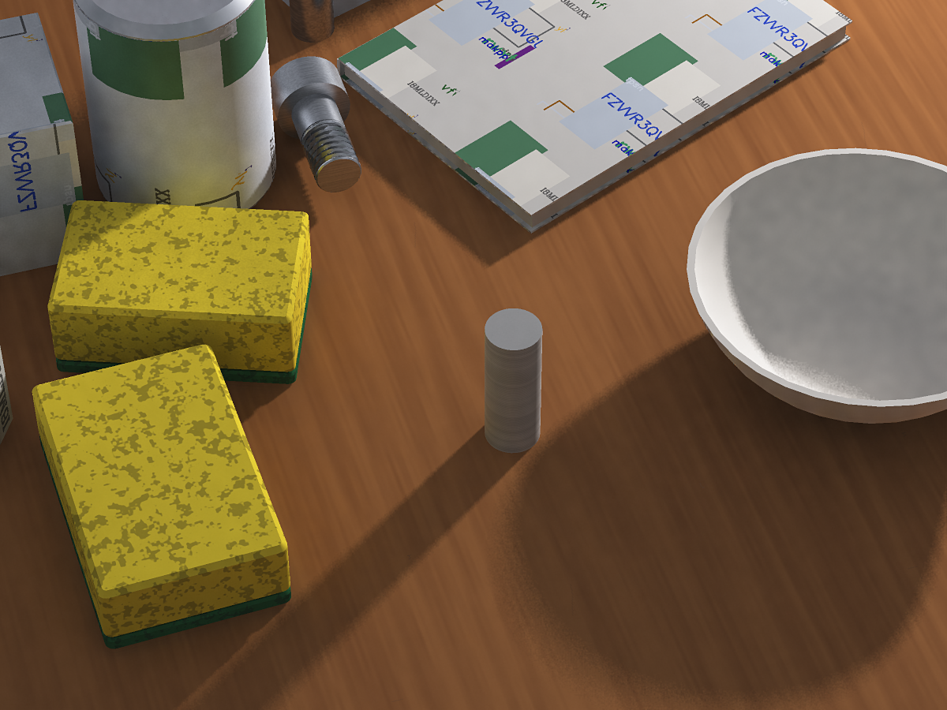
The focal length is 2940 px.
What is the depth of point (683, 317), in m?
1.161
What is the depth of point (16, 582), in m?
1.072
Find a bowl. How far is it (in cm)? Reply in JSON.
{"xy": [832, 282], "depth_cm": 116.8}
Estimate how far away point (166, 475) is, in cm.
106.4
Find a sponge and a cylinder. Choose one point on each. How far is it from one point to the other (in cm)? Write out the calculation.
Sponge: at (161, 496), depth ≈ 105.7 cm
Cylinder: at (513, 379), depth ≈ 108.3 cm
Offset in the image plane ≈ 13.3 cm
Depth offset = 108.3 − 105.7 = 2.6 cm
Total distance = √(offset in the image plane² + depth offset²) = √(13.3² + 2.6²) = 13.6 cm
